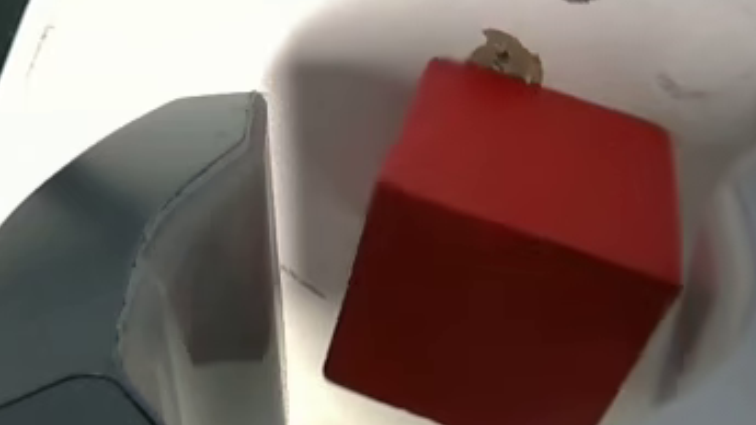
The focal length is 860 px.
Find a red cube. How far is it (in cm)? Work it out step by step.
Location: (502, 257)
Edges: (367, 212), (664, 315)
Apparent size = √((664 − 367)² + (315 − 212)²) = 314 px
Physical size ≈ 3.8 cm
Depth = focal length × physical size ÷ apparent size = 860 × 3.8 ÷ 314 = 10.4 cm
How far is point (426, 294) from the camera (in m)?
0.114
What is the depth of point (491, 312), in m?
0.112
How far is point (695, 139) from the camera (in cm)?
13.3
